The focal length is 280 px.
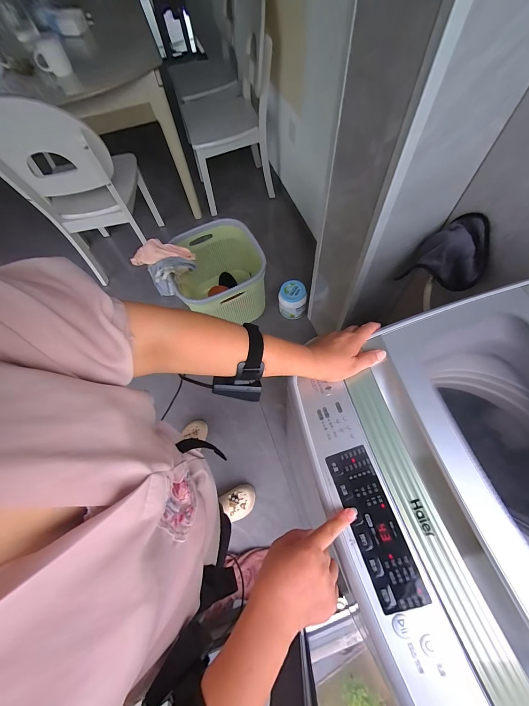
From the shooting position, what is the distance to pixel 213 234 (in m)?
1.306

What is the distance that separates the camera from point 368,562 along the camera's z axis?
337 mm

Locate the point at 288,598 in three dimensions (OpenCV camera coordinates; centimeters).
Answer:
(2.5, 25.1, 28.5)

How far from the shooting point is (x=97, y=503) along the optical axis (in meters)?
0.198

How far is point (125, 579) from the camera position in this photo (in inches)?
7.53

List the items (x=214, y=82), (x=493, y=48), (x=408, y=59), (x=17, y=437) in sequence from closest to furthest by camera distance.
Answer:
1. (x=17, y=437)
2. (x=493, y=48)
3. (x=408, y=59)
4. (x=214, y=82)

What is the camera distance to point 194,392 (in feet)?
4.208

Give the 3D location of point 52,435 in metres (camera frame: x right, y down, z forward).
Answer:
(-0.142, 0.055, 0.190)

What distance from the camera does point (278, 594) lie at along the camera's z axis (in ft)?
0.947

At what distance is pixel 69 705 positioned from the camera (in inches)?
5.82

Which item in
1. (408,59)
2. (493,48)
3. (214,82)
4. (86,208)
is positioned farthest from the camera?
(214,82)

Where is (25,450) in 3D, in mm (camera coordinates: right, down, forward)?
(-148, 60, 175)

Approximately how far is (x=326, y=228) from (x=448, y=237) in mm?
350

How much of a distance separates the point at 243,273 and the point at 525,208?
1.177 m

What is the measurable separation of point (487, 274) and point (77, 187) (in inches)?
61.09

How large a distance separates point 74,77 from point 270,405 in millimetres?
1632

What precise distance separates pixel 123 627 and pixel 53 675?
3.7cm

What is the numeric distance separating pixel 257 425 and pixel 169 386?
55.6 cm

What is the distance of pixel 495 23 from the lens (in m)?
0.380

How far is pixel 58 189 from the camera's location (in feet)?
4.116

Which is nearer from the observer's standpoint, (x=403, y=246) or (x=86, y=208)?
(x=403, y=246)

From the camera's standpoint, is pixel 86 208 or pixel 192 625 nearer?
pixel 192 625

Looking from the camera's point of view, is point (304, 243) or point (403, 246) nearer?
point (403, 246)
